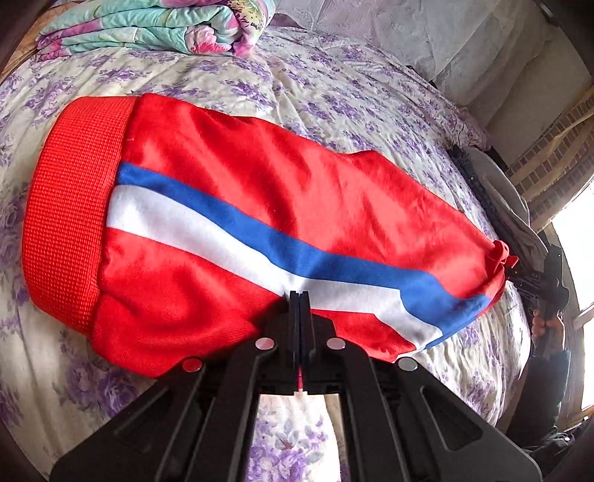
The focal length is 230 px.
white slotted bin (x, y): not in the image
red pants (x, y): <260, 223>
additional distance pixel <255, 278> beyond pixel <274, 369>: 32 mm
